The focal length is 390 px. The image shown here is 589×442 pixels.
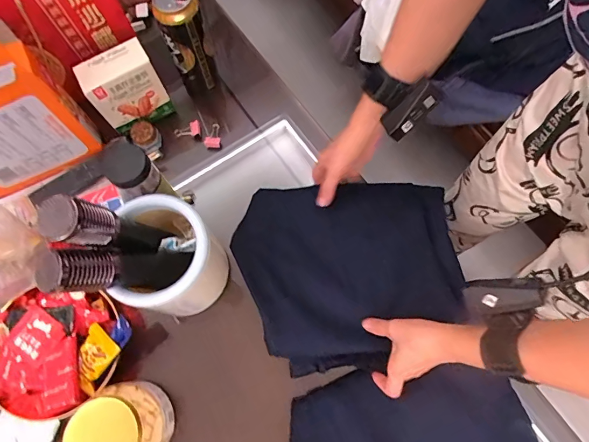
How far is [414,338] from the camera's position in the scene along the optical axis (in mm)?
421

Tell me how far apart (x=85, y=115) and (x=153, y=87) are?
0.111 meters

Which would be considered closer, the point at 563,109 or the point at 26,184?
the point at 563,109

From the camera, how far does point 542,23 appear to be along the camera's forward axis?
707mm

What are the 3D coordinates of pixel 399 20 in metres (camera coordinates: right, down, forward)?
(0.112, -0.214, 0.415)

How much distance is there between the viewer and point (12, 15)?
495 mm

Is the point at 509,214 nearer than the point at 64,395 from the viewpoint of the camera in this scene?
No

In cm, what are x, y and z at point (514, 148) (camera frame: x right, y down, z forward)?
(31.3, -10.3, 55.0)

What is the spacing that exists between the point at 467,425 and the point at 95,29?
734mm

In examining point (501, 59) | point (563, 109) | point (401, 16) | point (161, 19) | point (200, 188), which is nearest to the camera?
point (401, 16)

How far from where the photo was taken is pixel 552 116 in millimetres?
488

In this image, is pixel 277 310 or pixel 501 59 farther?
pixel 501 59

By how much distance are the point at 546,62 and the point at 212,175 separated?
226.9 centimetres

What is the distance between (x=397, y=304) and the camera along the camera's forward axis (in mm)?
505

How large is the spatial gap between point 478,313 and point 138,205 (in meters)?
0.387

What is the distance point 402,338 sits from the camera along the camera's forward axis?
1.419ft

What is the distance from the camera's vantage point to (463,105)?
84.4 centimetres

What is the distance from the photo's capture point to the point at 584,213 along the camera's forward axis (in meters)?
0.452

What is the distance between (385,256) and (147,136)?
40.5 cm

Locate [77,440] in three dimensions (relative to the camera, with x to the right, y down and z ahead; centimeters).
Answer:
(-23.4, 23.7, 41.8)

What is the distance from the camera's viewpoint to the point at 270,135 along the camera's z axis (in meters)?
2.852

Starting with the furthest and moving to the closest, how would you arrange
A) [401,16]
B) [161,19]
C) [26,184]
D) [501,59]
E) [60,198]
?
[501,59]
[26,184]
[161,19]
[401,16]
[60,198]

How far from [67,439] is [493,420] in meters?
0.484
